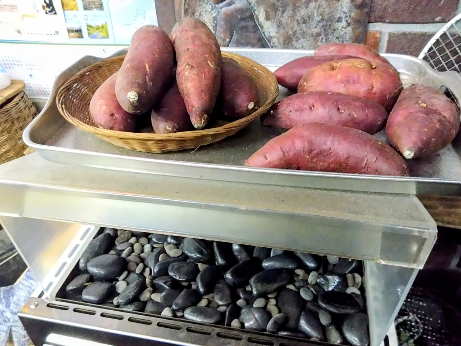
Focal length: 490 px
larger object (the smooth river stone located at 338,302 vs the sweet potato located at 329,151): The sweet potato.
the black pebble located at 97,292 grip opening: 2.9 centimeters.
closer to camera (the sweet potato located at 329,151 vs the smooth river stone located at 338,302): The sweet potato.
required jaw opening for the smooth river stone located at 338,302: 2.8 centimeters.
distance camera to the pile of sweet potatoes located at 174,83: 62.5 centimeters.
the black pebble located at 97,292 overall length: 4.6 centimeters.
